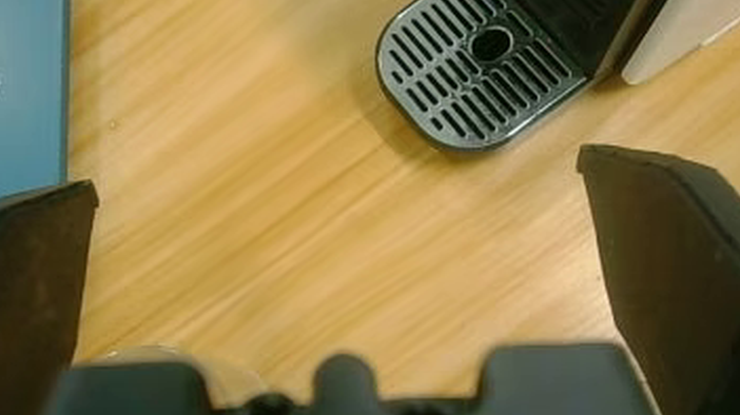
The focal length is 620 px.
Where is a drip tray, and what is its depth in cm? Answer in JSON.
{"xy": [469, 68], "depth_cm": 29.6}
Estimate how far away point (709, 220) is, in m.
0.083
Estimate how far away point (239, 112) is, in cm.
33.3
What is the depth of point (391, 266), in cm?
30.3
